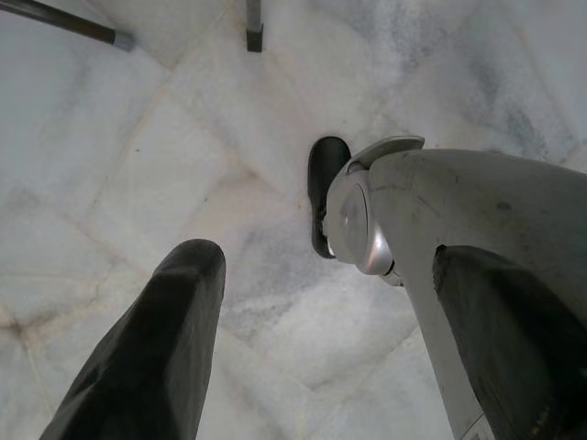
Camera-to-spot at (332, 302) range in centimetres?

63.2cm

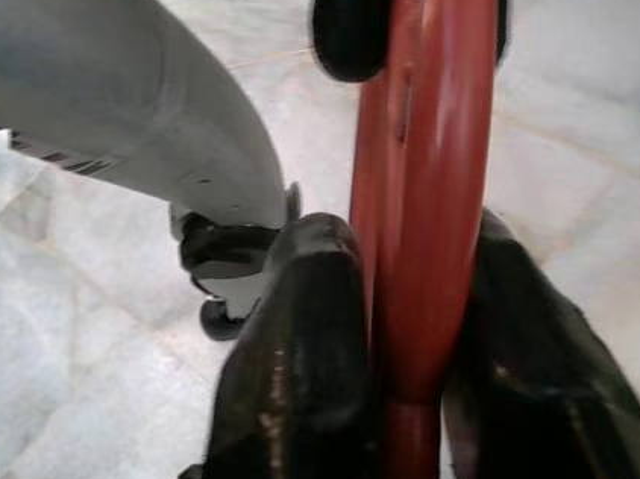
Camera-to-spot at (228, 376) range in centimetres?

6.3cm

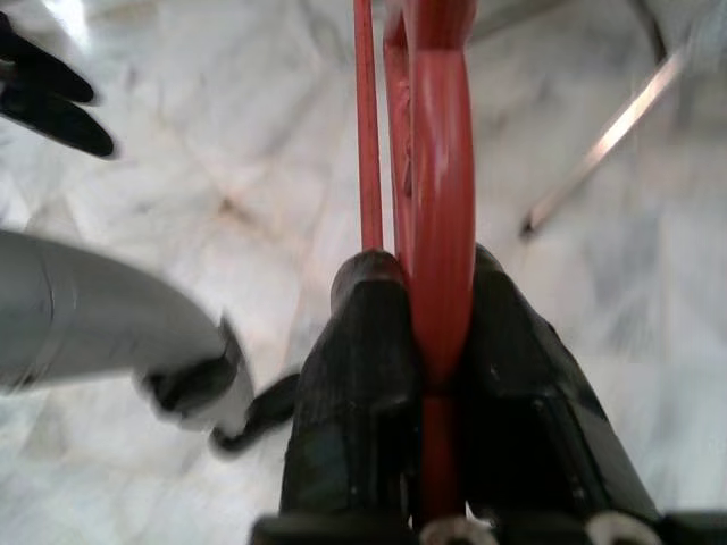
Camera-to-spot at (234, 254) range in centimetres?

89.3cm

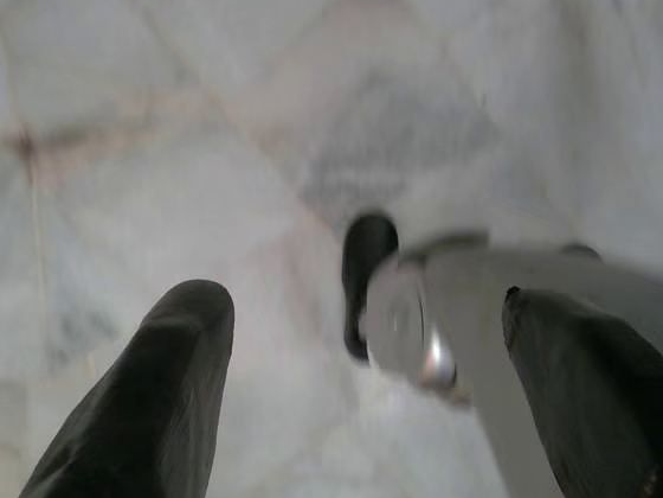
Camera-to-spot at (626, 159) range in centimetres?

61.5cm

